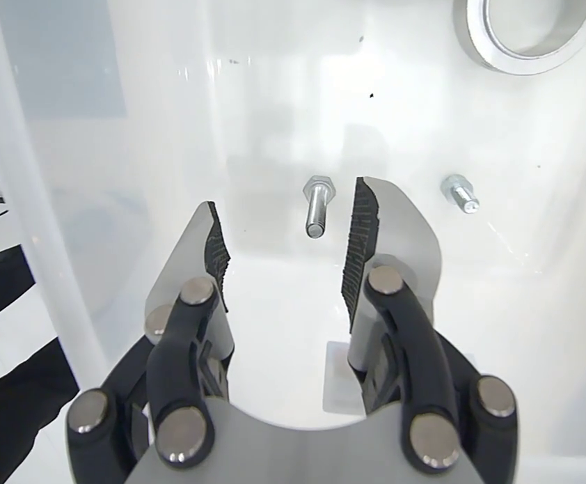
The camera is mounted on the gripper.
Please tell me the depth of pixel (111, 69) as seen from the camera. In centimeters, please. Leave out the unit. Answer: 14.2
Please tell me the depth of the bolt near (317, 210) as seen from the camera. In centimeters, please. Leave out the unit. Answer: 15.1
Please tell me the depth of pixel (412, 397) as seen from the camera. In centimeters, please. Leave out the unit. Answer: 6.5
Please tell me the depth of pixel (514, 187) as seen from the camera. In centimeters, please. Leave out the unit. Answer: 14.7
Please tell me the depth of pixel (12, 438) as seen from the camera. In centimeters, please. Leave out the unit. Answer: 67.9
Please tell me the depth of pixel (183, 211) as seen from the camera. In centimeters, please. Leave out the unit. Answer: 17.7
